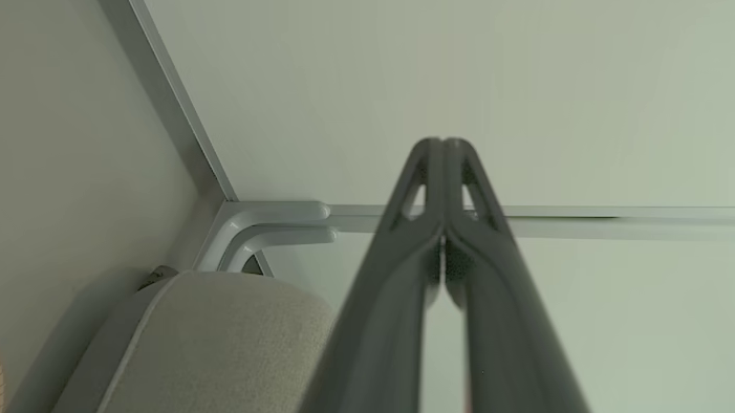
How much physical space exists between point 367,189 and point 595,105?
36.4 centimetres

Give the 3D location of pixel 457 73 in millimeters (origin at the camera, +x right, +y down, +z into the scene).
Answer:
(119, -175, 649)

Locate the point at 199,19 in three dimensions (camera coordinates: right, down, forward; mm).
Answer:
(-211, -237, 648)

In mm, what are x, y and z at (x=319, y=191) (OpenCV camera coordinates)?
(-75, -26, 831)

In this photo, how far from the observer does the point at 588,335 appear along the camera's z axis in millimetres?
947

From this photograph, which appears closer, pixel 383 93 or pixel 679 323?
pixel 383 93

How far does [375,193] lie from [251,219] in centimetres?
21.5

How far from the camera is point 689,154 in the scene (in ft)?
2.17

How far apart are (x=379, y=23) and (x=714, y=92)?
1.444 ft

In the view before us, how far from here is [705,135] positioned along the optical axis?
63.7cm

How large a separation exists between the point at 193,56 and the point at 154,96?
98mm

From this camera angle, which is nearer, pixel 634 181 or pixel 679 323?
pixel 634 181

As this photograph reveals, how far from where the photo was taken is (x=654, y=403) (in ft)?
3.52

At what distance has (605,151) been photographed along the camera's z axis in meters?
0.69

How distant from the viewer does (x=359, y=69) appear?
667 millimetres

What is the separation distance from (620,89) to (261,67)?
18.70 inches

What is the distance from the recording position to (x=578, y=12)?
1.844ft

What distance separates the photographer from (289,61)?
2.207 ft

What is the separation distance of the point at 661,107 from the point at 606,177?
0.13m

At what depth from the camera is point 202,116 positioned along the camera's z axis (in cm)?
75.6
